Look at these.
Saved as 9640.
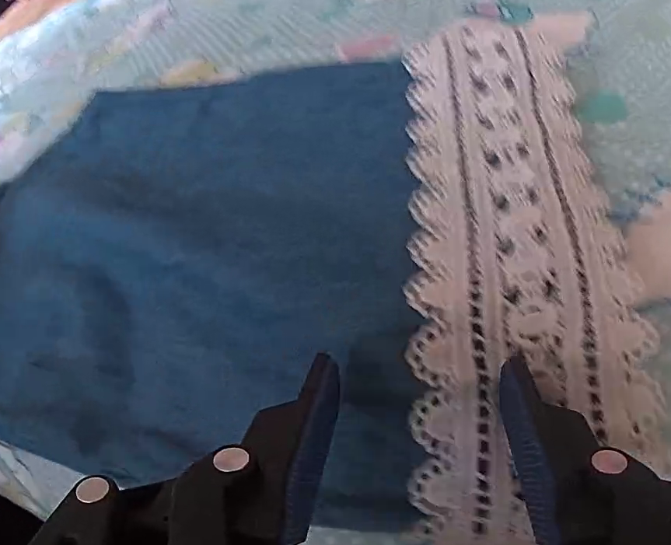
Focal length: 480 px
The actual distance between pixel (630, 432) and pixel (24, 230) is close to 32.4 centimetres.
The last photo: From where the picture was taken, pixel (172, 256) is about 19.5 centimetres away.
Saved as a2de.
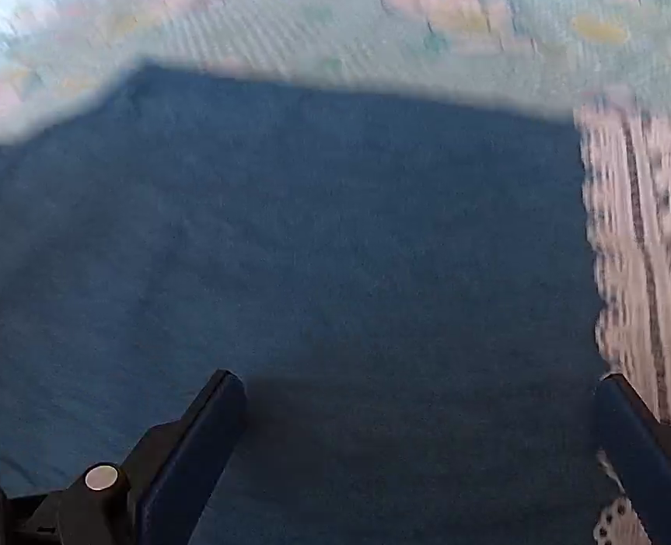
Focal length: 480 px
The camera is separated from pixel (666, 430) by 7.4 centimetres.
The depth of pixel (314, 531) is 10.8 centimetres.
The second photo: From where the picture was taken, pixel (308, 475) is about 11.6 centimetres away.
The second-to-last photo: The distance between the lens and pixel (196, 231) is 19.8 centimetres.
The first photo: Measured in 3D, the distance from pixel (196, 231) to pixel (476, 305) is 12.0 centimetres.
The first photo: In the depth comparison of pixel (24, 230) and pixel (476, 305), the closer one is pixel (476, 305).
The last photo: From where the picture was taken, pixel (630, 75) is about 20.8 centimetres away.
